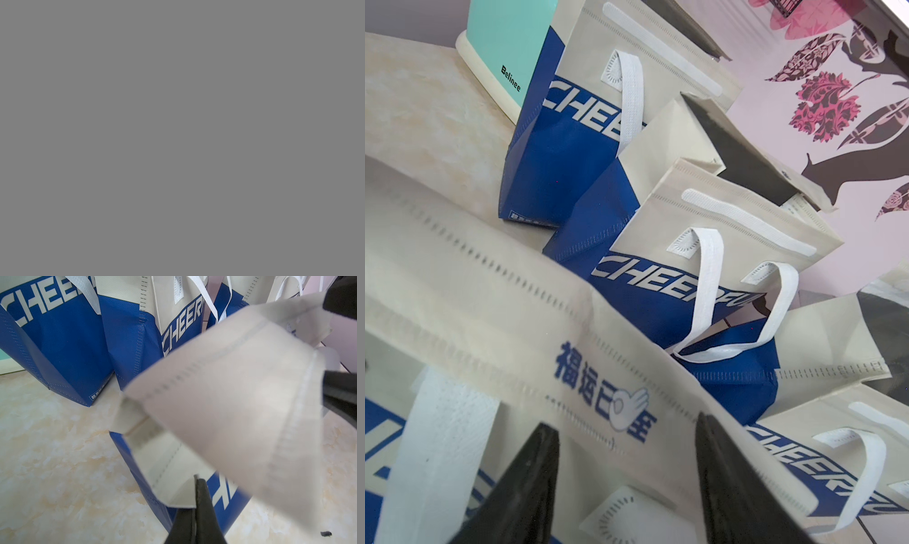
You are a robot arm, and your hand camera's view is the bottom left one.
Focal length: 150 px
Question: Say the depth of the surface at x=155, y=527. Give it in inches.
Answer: 9.4 in

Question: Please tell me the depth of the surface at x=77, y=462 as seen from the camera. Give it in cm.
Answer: 27.9 cm

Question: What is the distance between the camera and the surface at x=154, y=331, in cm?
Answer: 17.1 cm

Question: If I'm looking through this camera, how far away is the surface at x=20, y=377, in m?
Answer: 0.356 m

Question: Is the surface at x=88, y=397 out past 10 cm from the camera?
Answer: Yes

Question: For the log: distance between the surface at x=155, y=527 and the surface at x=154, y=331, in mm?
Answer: 258 mm

